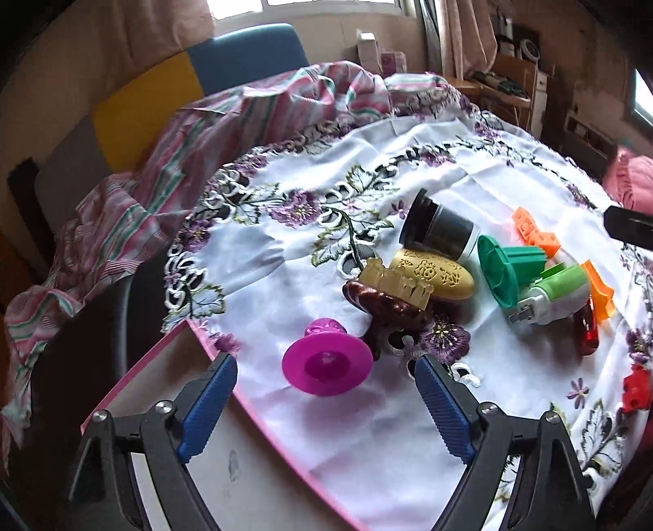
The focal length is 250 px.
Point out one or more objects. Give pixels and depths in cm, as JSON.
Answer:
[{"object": "magenta plastic flanged spool", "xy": [327, 362], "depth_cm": 15.1}, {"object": "pink-rimmed box", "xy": [135, 380], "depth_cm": 16.1}, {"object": "white embroidered tablecloth", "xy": [469, 172], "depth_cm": 29.0}]

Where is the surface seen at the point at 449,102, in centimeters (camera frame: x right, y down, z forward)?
(26.5, -39.0, 37.8)

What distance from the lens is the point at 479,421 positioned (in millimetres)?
61

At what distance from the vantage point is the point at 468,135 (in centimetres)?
36.8

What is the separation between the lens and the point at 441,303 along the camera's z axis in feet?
0.63

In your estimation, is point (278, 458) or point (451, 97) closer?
point (278, 458)

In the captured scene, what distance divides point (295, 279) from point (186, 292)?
123 millimetres

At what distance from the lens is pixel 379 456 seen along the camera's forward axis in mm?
131

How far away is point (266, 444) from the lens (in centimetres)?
14.0

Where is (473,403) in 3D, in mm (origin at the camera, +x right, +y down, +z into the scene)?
(53, 41, 70)

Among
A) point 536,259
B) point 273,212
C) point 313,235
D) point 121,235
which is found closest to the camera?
point 536,259

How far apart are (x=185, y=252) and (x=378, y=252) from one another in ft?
0.76

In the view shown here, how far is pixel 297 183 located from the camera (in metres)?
0.33

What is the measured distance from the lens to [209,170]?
0.43m

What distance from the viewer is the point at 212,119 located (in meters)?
0.44

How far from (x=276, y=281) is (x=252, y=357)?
75mm

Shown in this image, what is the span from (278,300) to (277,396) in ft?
0.28
